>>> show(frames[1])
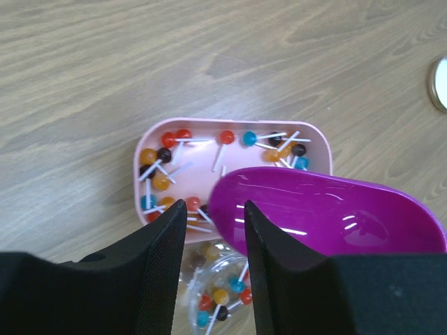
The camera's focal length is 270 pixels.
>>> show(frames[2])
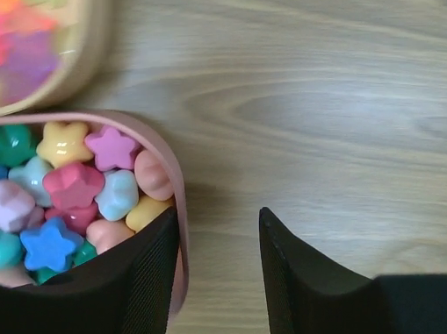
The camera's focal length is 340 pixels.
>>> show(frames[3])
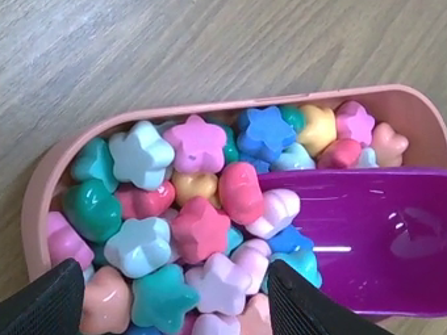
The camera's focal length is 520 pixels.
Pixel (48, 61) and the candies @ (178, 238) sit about 3.2 inches from each other.
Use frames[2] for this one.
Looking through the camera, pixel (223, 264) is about 7.3 inches away.
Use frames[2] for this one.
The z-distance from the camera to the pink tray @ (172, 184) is 5.7 inches.
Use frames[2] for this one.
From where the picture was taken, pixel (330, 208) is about 7.3 inches away.
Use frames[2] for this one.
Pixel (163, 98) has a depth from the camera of 6.5 inches.
